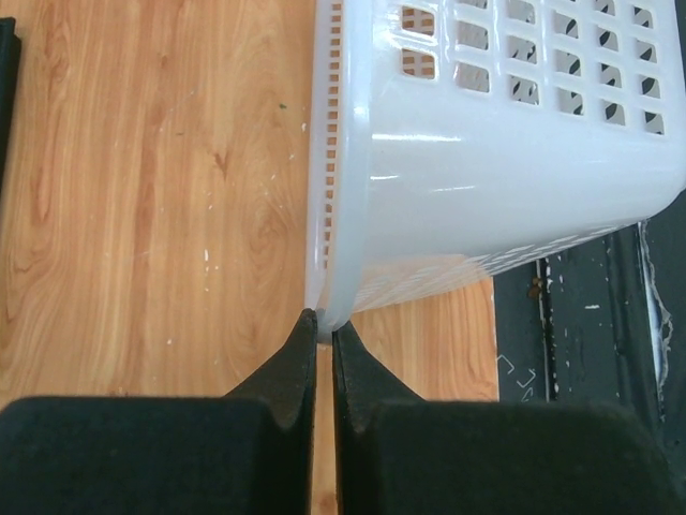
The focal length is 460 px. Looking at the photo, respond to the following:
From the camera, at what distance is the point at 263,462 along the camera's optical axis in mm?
39

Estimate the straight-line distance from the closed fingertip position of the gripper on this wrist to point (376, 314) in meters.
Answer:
0.184

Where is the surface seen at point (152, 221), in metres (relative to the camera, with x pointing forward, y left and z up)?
(0.362, 0.151, 0.028)

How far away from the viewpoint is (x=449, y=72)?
111 millimetres

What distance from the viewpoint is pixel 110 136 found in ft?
1.248

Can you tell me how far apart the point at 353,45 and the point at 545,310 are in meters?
0.277

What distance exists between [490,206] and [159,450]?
0.104 m

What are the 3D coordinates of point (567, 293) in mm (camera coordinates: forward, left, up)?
(320, -153, -25)

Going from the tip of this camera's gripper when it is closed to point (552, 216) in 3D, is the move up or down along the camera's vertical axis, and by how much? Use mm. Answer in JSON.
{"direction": "up", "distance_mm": 31}

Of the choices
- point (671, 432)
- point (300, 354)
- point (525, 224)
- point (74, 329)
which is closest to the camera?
point (300, 354)

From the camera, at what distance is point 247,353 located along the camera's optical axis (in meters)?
0.334

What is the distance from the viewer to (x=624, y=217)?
0.440 feet

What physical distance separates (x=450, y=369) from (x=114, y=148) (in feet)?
1.045

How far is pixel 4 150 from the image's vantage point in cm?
38.3

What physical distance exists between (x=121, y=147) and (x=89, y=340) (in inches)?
6.25

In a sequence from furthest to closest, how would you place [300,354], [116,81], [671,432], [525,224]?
[116,81], [671,432], [525,224], [300,354]

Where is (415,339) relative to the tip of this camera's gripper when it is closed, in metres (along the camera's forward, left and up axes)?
(0.175, -0.056, -0.037)

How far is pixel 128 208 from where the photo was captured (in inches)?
14.41

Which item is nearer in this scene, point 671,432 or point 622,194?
point 622,194

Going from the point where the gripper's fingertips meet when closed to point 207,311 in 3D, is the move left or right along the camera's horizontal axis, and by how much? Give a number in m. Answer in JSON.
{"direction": "left", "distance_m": 0.096}

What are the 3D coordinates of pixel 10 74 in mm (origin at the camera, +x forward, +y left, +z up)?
(389, 289, 159)

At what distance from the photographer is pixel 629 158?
0.406 feet

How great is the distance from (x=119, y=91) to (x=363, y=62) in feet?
1.194

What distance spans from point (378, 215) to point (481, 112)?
0.035 meters

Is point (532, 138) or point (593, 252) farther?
point (593, 252)

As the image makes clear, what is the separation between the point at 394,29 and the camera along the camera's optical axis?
10.3cm
